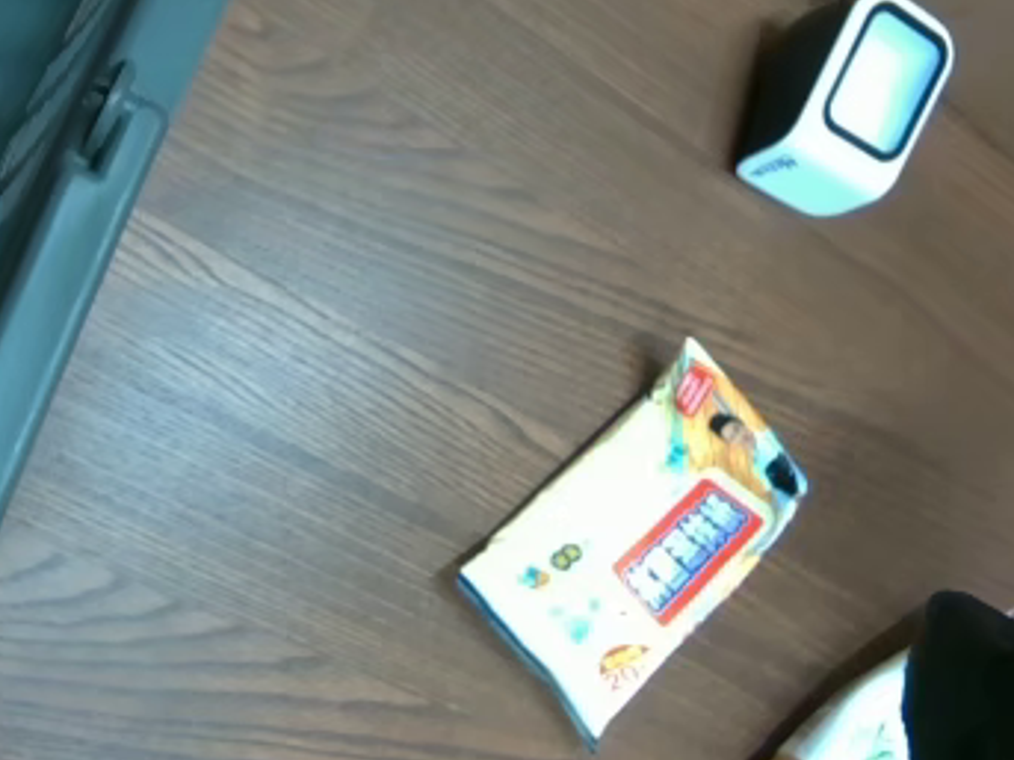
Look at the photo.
<question>Longest side of the snack packet at pixel (613, 563) — how long (cm)? Answer in a sentence.</question>
<answer>The real-world length of the snack packet at pixel (613, 563) comes to approximately 19.9 cm.</answer>
<question>the snack packet at pixel (613, 563) how wide
Use cm. Answer in a sentence.</question>
<answer>From the image, the width of the snack packet at pixel (613, 563) is estimated at 10.7 cm.</answer>
<question>Let me know the depth of the white barcode scanner at pixel (858, 66). Use cm. Answer in a sentence.</question>
<answer>From the lens, the white barcode scanner at pixel (858, 66) is about 57.5 cm away.</answer>
